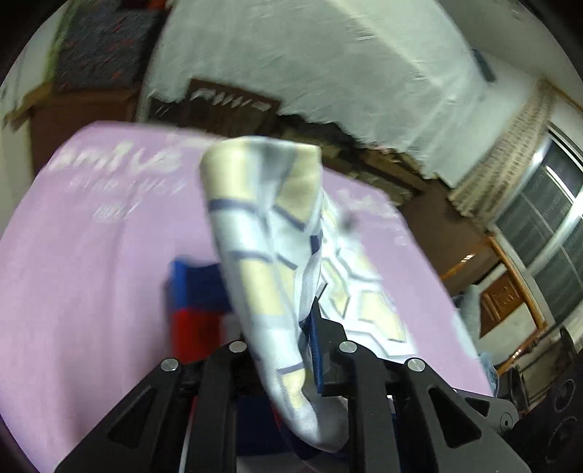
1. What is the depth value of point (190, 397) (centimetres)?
Around 6.1 centimetres.
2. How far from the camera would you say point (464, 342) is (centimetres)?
37.6 centimetres.
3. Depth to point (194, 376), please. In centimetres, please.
About 6.5 centimetres.
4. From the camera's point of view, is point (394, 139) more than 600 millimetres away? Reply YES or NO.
YES
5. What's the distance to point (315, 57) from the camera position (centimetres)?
Somewhere near 70.1 centimetres.
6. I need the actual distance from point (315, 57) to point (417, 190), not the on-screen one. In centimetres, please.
They're about 124.7 centimetres apart.
